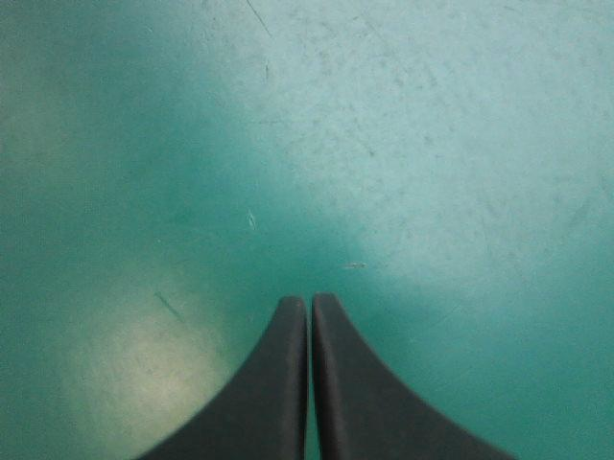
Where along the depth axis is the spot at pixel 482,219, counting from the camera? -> 210 mm.
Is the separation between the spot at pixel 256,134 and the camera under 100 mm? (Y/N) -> N.
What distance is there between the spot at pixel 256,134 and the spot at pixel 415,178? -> 75 mm.
